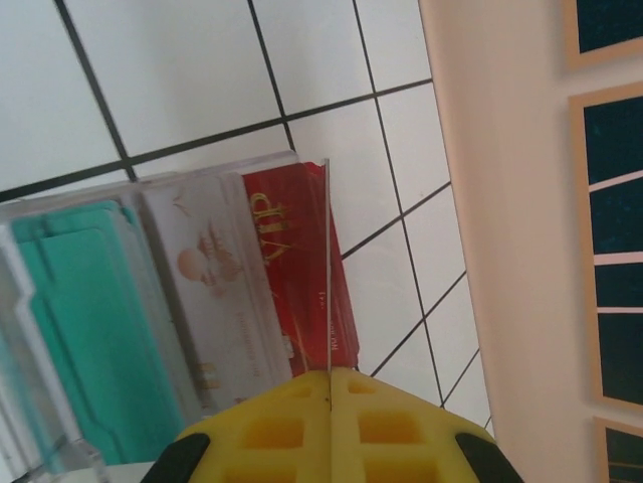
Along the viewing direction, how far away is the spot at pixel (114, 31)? I'd estimate 16.9 centimetres.
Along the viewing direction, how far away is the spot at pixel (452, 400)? I'd estimate 41.0 centimetres.
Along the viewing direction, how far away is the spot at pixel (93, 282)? I'd estimate 12.1 centimetres.
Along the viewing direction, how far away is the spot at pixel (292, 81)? I'd estimate 24.4 centimetres.
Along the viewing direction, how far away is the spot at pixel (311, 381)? I'd estimate 8.3 centimetres.
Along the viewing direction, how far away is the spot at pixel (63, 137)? I'd estimate 15.6 centimetres.
